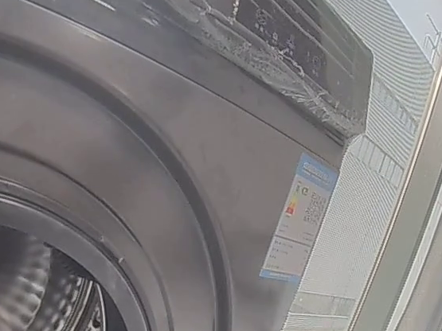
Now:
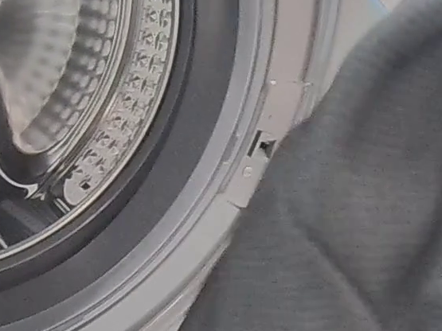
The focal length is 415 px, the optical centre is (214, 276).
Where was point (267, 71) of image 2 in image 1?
out of view
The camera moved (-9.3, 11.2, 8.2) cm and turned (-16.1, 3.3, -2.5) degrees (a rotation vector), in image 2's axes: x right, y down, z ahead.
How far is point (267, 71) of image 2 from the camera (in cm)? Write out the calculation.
Same point in image 1: out of view, so can't triangulate
Depth by eye ≈ 26.4 cm
